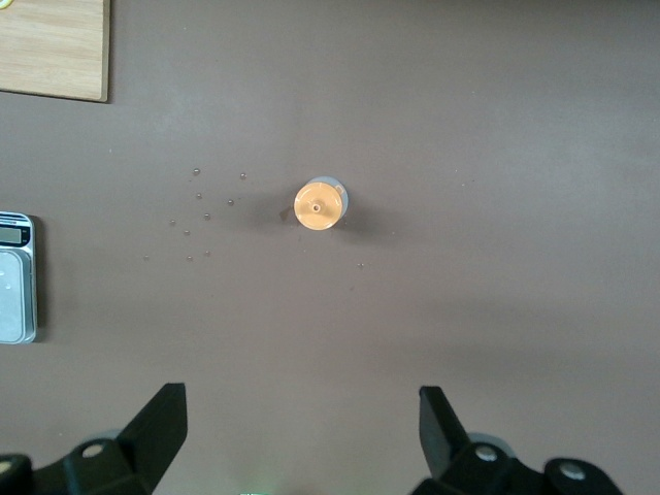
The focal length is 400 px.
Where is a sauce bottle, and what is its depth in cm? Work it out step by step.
Location: (320, 203)
Endpoints: (303, 186), (338, 221)
Apparent span = √((338 - 303)² + (221 - 186)²) = 49 px
Actual span ≈ 5.4 cm
Depth = focal length · actual span / apparent span = 400 · 5.4 / 49 = 44.1 cm
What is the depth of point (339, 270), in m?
0.612
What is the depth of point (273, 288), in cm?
61.8
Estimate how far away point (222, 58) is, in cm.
56.5
